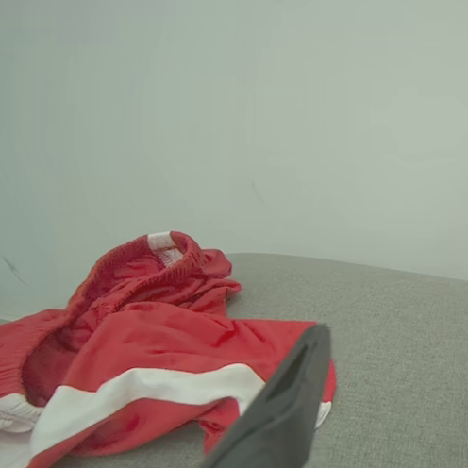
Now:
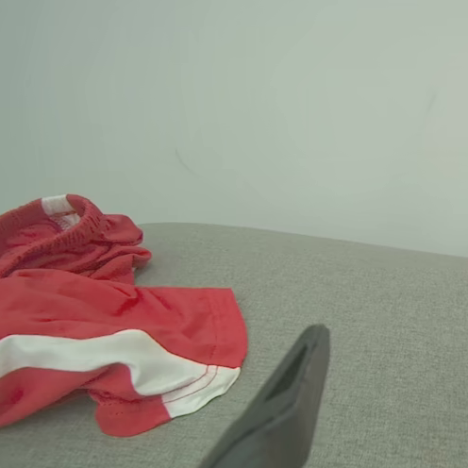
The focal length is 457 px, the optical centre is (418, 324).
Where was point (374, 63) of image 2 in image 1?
[443, 102]
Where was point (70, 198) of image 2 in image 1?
[173, 235]
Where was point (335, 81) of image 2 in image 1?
[405, 119]
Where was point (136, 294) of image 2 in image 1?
[233, 327]
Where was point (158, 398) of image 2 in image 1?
hidden
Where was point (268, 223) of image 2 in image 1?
[335, 252]
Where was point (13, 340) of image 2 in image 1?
[135, 373]
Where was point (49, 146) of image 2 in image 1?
[137, 179]
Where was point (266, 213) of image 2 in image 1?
[333, 243]
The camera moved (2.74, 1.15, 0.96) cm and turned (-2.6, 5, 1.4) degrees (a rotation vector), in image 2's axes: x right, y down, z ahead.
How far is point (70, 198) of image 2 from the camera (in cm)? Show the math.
In image 1: (173, 235)
Lens distortion: too large to triangulate
Depth ≈ 32.1 cm
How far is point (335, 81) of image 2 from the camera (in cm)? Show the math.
In image 1: (405, 119)
Lens distortion: small
Without the rotation = (405, 119) rotated by (2.6, -5, -1.4) degrees = (359, 93)
Shift in x = 359 - 335 = 24 px
Pixels from centre = 359 - 418 = -59 px
Depth = (focal length × move right - pixels from centre × move ahead) / shift = (457 × 2.74 - (-59) × 0.96) / 24 = (1252.18 - (-56.64)) / 24 = 1308.82 / 24 = 54.5 cm
